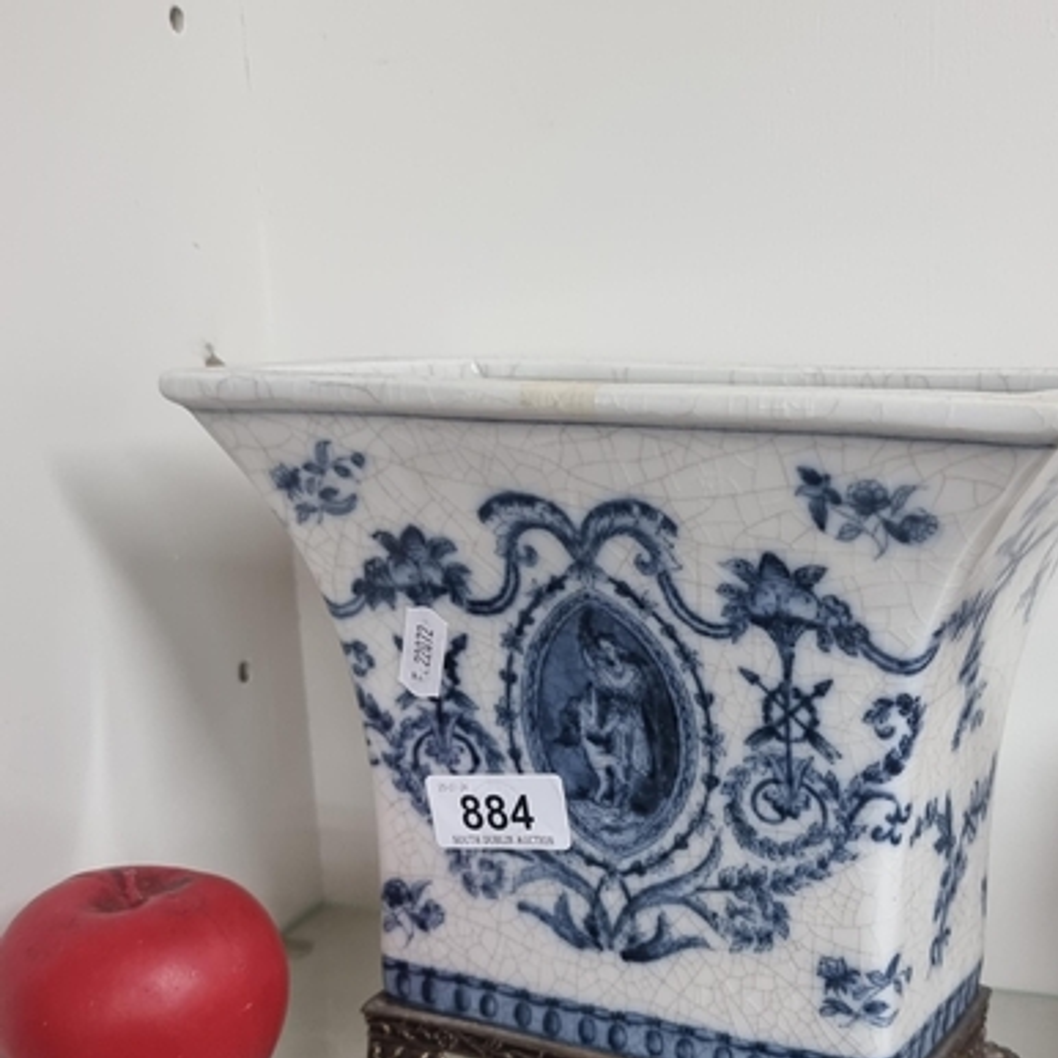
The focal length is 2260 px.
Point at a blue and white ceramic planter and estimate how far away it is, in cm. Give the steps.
Position in the image: (689, 683)
Endpoints: (204, 371), (985, 897)
Size in pixels = √((985 - 204)² + (897 - 371)²) = 942 px
Physical size ≈ 23.9 cm
Distance = focal length · physical size / size in pixels = 2260 · 23.9 / 942 = 57.3 cm
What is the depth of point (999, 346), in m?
0.667
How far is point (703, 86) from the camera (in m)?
0.677
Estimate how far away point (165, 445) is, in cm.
69.6
